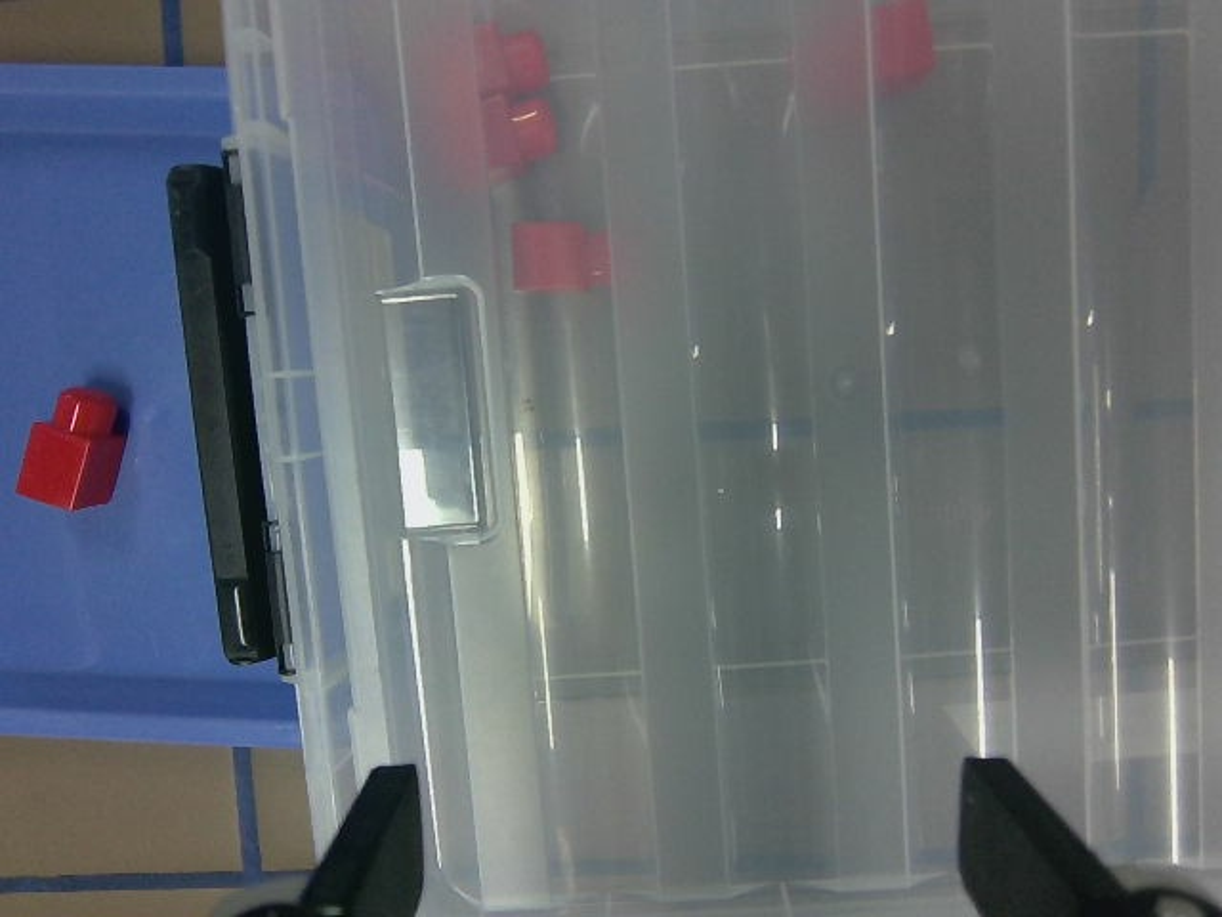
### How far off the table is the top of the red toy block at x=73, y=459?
3.1 cm

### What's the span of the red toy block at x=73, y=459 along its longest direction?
6.0 cm

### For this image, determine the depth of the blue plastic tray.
47.1 cm

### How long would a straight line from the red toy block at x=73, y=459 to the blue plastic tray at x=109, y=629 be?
9.8 cm

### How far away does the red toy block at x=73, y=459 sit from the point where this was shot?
43.2 cm

